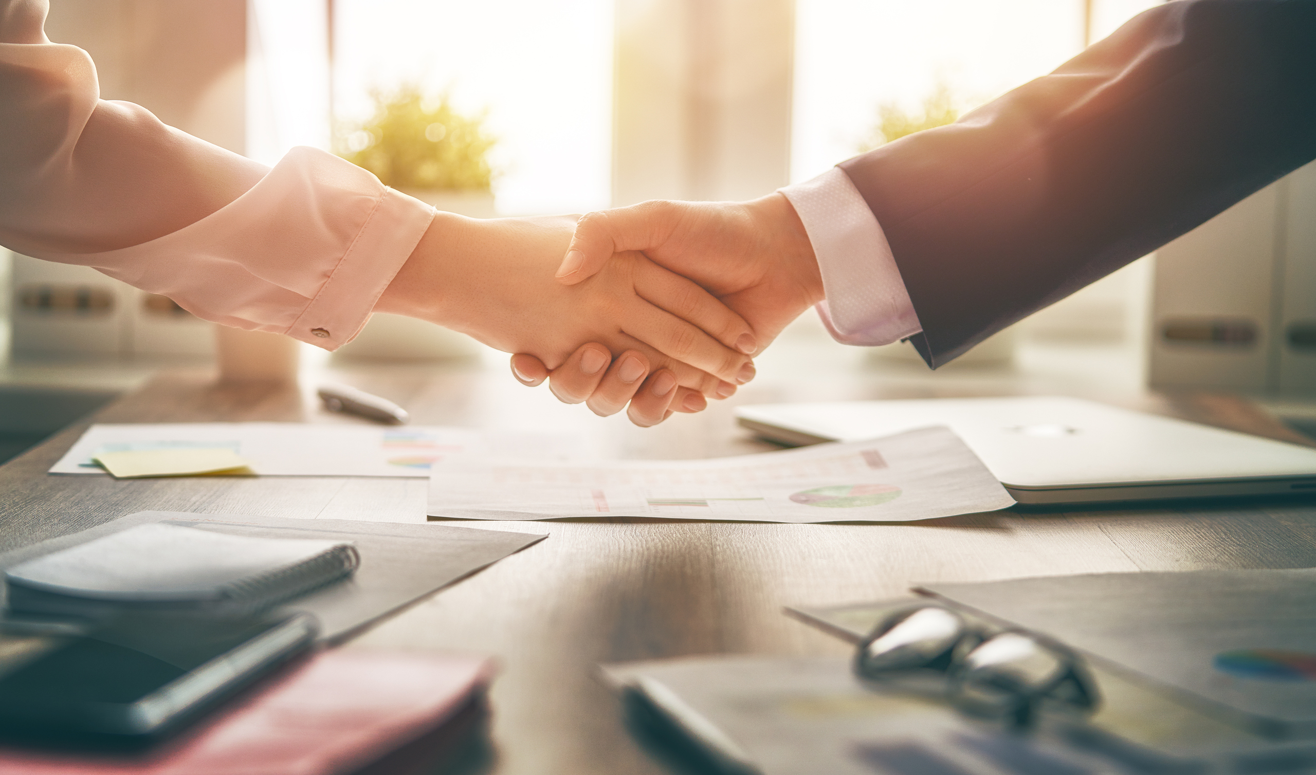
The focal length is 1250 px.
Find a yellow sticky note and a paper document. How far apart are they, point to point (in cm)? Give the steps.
Yellow sticky note: pixel (174, 463), depth ~ 67.9 cm
Paper document: pixel (733, 483), depth ~ 66.1 cm
Offset across the image ~ 30.3 cm
Depth offset = 67.9 - 66.1 = 1.8 cm
Total distance = sqrt(offset across the image**2 + depth offset**2) = sqrt(30.3**2 + 1.8**2) = 30.4 cm
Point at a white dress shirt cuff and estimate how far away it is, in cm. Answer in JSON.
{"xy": [853, 263], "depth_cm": 75.1}
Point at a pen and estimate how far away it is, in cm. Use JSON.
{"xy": [361, 404], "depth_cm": 86.6}
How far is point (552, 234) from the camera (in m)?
0.802
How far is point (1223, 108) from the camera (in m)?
0.666
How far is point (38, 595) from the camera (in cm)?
43.8
